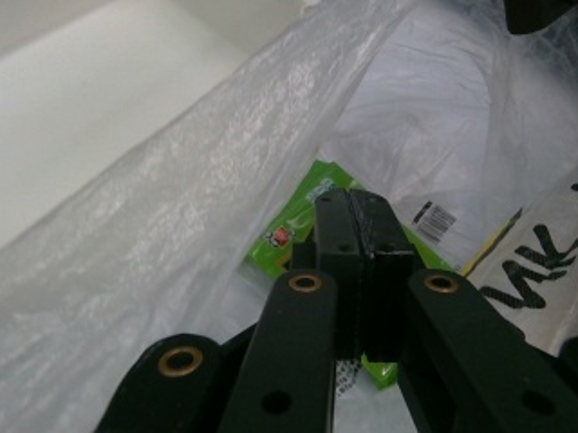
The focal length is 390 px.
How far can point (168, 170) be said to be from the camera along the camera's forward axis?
0.976 feet

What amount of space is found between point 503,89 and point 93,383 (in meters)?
0.460

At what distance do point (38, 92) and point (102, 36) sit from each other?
75 millimetres

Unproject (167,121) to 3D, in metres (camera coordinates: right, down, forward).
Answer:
(-0.096, -0.075, 0.315)

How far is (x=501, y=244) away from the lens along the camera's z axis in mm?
333

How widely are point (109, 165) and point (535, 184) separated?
378mm

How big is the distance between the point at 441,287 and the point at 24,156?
0.297 m

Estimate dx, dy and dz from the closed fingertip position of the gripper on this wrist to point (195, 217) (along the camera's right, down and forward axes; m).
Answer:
(-0.082, -0.001, 0.175)

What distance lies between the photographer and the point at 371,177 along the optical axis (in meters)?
0.337

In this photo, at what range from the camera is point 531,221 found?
34.5 cm

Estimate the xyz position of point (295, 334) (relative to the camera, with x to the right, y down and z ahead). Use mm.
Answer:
(1, 19, 61)

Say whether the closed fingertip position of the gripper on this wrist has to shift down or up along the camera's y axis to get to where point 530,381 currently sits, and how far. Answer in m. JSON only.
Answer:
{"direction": "down", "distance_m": 0.019}

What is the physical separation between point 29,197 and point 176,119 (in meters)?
0.116

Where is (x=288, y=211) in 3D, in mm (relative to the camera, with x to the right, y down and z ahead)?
(0, -3, 292)

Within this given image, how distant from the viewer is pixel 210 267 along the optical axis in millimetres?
273

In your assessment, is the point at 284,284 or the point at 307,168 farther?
the point at 307,168

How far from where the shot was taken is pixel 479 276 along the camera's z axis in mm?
317

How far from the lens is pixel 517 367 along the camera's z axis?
0.051 metres

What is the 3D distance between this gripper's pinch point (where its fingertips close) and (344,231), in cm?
2.0

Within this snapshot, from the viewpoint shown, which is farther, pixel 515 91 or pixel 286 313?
pixel 515 91

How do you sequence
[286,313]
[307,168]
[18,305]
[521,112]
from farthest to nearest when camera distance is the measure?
[521,112] → [307,168] → [18,305] → [286,313]

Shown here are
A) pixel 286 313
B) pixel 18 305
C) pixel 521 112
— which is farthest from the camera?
pixel 521 112

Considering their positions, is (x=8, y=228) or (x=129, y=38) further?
(x=129, y=38)

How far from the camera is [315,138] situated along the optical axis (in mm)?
334

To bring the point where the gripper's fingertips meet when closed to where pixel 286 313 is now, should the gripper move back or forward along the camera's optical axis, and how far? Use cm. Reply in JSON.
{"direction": "back", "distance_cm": 4.4}

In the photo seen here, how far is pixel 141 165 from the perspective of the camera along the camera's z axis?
29.4cm

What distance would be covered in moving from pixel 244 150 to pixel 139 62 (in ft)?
0.389
